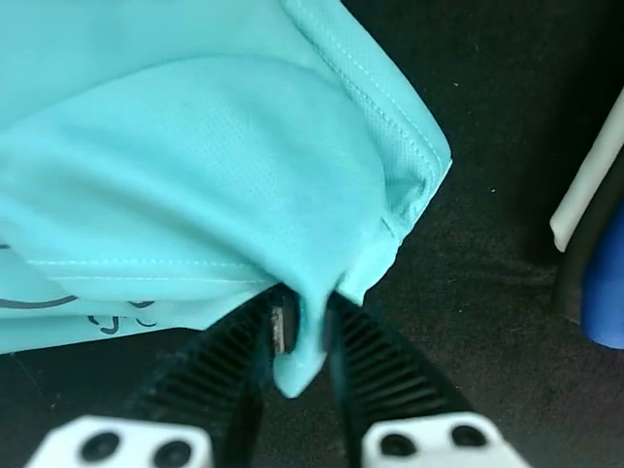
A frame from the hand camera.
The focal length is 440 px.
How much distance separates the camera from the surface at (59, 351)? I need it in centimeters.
About 20.7 cm.

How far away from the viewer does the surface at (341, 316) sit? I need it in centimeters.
About 11.7 cm.

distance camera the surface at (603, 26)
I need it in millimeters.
About 157 mm.

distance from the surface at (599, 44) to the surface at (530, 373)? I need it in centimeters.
About 14.3 cm.

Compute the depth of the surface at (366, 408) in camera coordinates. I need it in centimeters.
About 8.6 cm.

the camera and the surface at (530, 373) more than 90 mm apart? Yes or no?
Yes.

